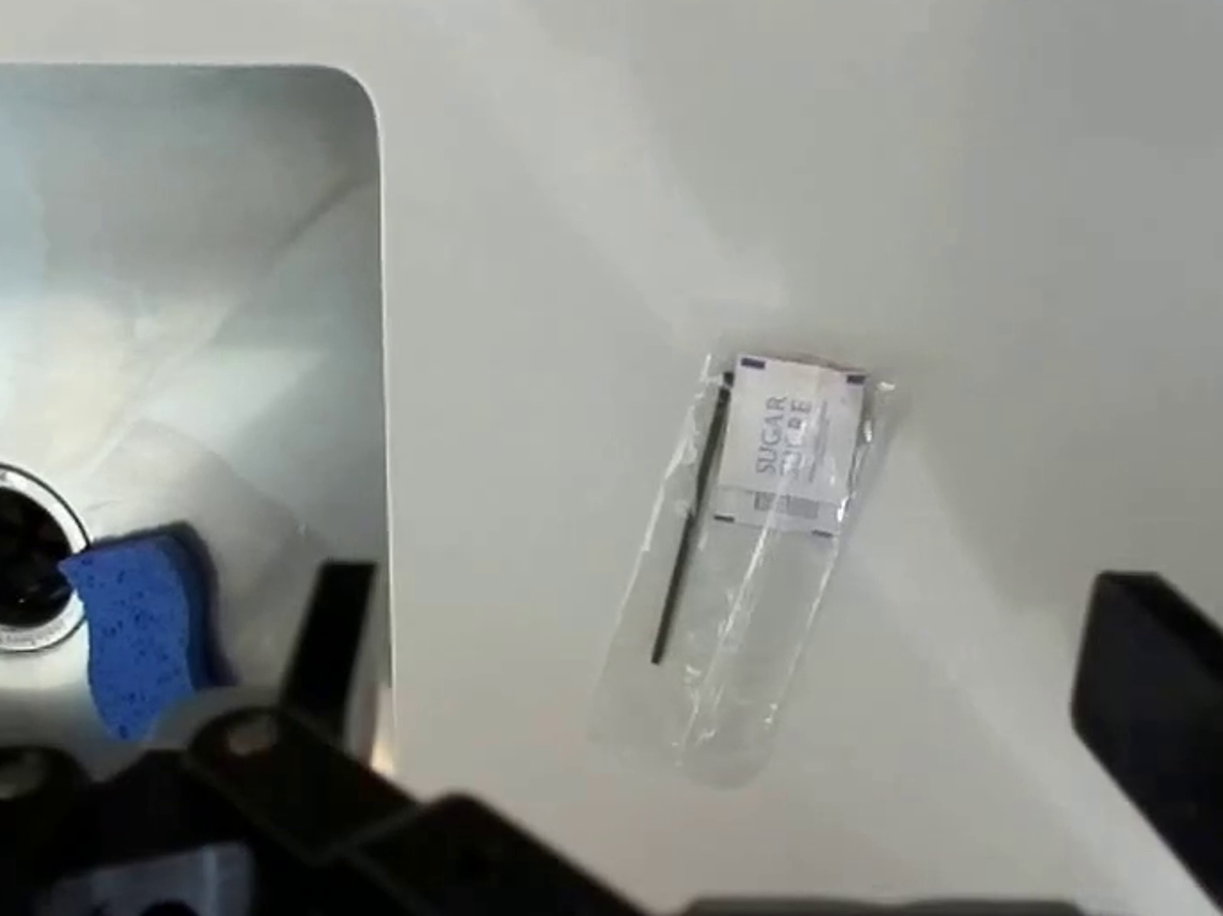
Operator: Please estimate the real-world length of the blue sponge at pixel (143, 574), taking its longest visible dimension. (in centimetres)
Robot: My estimate is 10.0 cm.
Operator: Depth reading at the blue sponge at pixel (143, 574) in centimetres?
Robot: About 72.2 cm.
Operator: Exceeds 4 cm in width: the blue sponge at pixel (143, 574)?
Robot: Yep.
